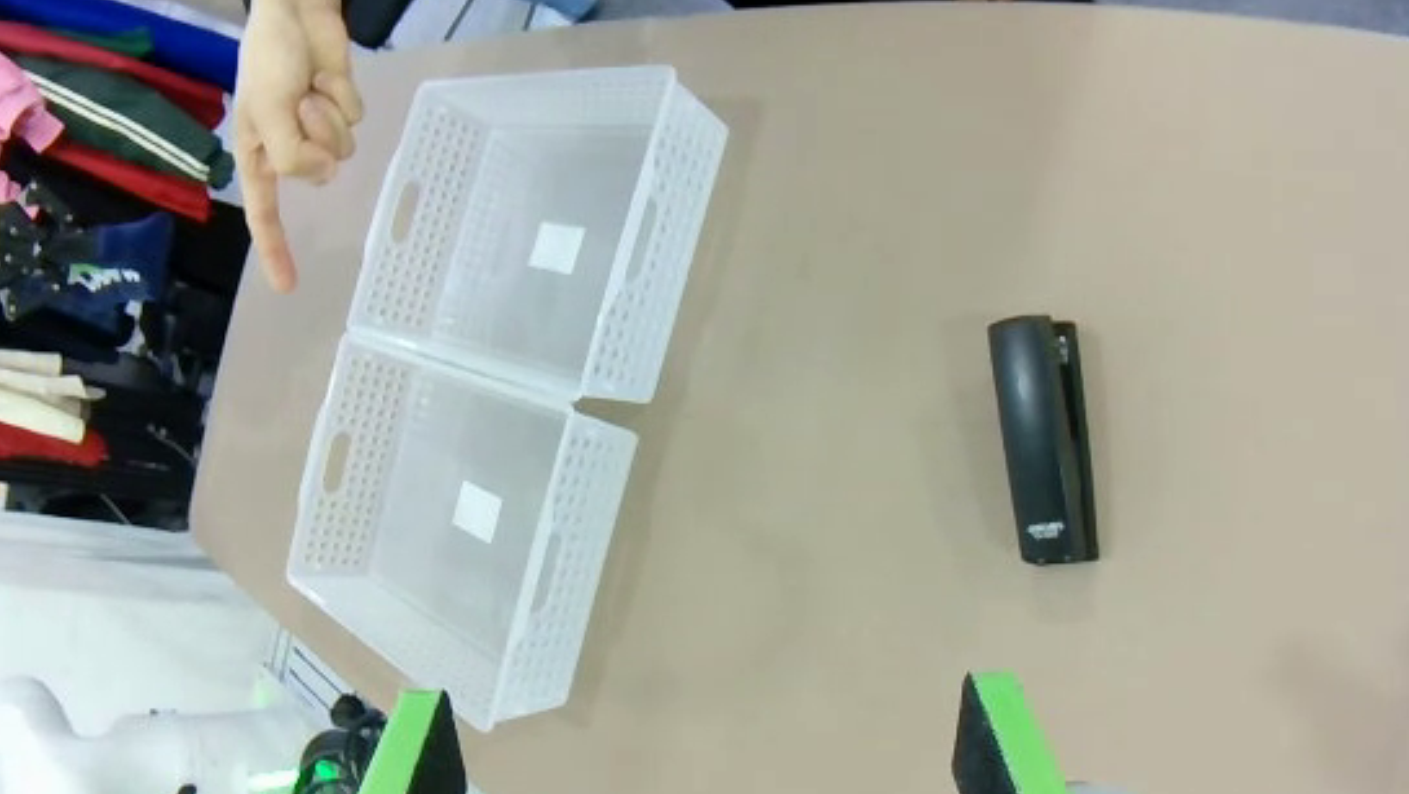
distance between the white label seen at (557, 244) and the black stapler seen at (1035, 347) (mm):
397
farther from camera (the black stapler vs the white label seen at (557, 244)):
white label
the black stapler real-world length (mm):
114
